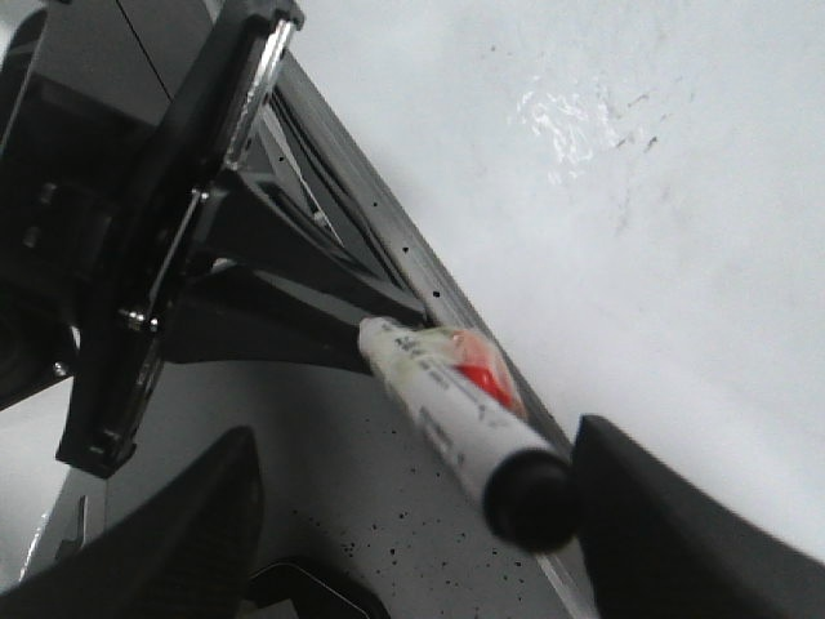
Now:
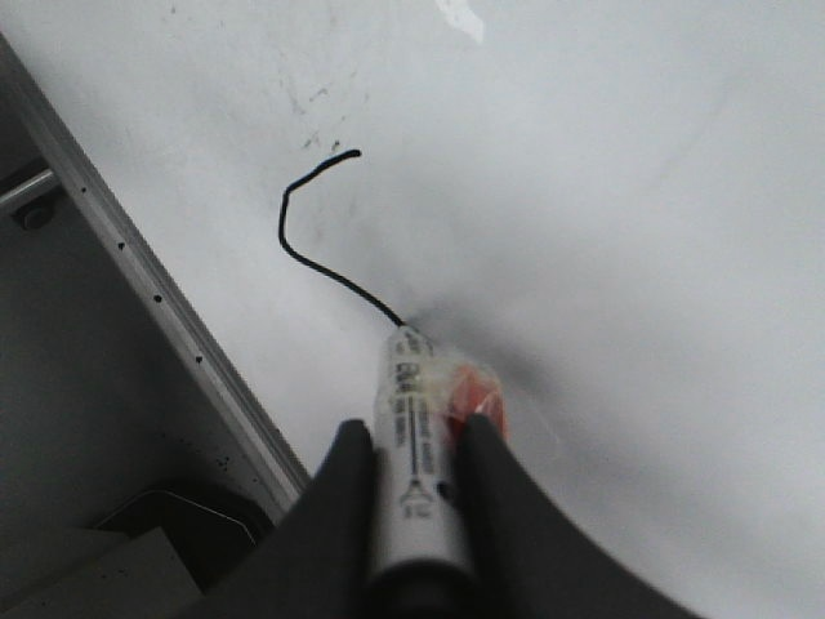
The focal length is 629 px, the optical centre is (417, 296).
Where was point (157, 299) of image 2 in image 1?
[437, 294]
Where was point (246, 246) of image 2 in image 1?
[540, 240]
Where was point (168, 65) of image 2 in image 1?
[481, 92]
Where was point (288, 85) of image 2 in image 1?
[605, 96]
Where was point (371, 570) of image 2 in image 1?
on the gripper
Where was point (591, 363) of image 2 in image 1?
out of view
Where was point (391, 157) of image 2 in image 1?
[714, 146]
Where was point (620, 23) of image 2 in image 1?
out of view
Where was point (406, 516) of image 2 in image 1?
moved
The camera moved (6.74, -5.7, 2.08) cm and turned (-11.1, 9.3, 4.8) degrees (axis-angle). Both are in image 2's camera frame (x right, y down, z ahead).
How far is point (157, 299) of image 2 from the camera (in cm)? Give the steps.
In image 1: (437, 294)
Lens distortion: small
Corrected for the turn = (437, 294) rotated by (11.1, -9.3, -4.8) degrees = (328, 173)
Disparity in x = 328 - 157 = 171 px
Pixels from centre = 328 - 417 = -89 px
Depth = (focal length × move right - pixels from centre × move ahead) / disparity = (629 × 6.74 - (-89) × 2.08) / 171 = (4239.46 - (-185.12)) / 171 = 4424.58 / 171 = 25.9 cm
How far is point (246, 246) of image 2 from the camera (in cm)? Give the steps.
In image 1: (540, 240)
Lens distortion: small
Corrected for the turn = (540, 240) rotated by (11.1, -9.3, -4.8) degrees = (428, 109)
Disparity in x = 428 - 246 = 182 px
Pixels from centre = 428 - 417 = 11 px
Depth = (focal length × move right - pixels from centre × move ahead) / disparity = (629 × 6.74 - 11 × 2.08) / 182 = (4239.46 - 22.88) / 182 = 4216.58 / 182 = 23.2 cm
